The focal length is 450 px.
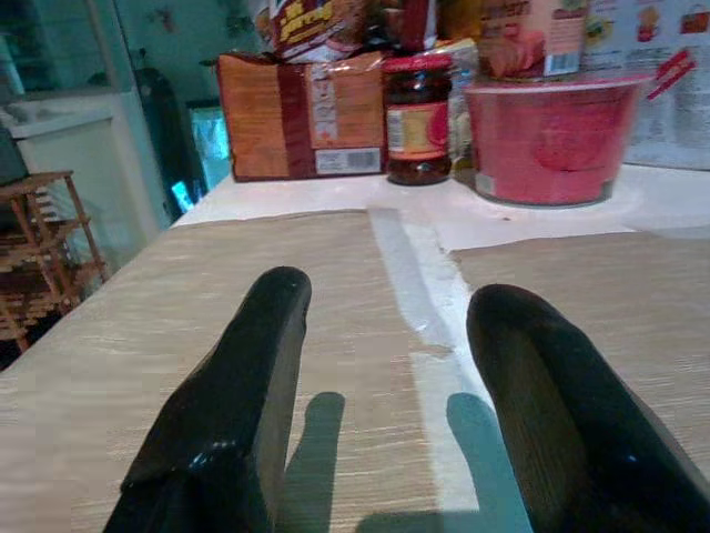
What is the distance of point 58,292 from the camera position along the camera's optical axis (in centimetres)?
131.4

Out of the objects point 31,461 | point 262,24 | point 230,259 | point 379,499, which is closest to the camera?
point 379,499

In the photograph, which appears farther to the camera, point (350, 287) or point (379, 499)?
point (350, 287)

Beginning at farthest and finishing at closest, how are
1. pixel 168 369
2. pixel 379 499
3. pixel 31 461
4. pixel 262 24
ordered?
pixel 262 24 → pixel 168 369 → pixel 31 461 → pixel 379 499

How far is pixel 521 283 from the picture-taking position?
0.23 m

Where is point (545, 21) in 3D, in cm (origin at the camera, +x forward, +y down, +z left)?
(31.8, -17.3, -13.2)

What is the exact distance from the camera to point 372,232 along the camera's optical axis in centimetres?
31.0

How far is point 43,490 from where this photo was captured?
13.4cm

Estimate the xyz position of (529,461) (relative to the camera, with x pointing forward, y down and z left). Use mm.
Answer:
(78, 34, -29)

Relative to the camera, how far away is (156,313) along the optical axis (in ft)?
0.75

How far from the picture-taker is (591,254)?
24.8 centimetres

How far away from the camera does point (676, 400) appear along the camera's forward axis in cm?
14.5

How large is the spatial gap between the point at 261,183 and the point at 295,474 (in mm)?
379

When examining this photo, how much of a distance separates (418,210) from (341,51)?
18.3 cm

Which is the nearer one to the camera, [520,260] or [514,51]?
[520,260]

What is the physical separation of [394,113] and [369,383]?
0.951ft

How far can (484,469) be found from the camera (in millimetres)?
129

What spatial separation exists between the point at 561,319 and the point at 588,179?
0.886 ft

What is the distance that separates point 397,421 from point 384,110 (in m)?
0.34

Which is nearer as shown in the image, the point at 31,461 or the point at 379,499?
the point at 379,499

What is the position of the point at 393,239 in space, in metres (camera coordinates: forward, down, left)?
(0.297, -0.018, -0.022)

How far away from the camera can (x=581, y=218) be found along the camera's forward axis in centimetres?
30.2
